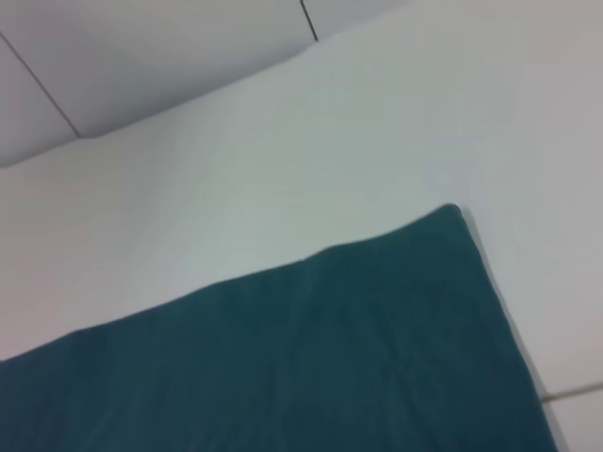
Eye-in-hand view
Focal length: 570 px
Input: Give the depth of the surface at (x=173, y=14) relative to the camera.
Output: 74.0 cm
Input: How much further from the lens than the surface at (x=266, y=183) is the surface at (x=163, y=168)?
Output: 11.8 cm
Input: What's the 3D distance the surface at (x=52, y=417) to the surface at (x=163, y=168)?
Output: 33.9 cm
Input: Farther one, the surface at (x=52, y=417) or the surface at (x=97, y=61)?
Output: the surface at (x=97, y=61)
Input: Depth to the surface at (x=512, y=374), please.
Output: 33.1 cm
Input: What's the depth of the surface at (x=434, y=266) in this frame?
Output: 41.3 cm
Input: Next, the distance between the surface at (x=266, y=183) and the surface at (x=173, y=14).
Output: 30.4 cm
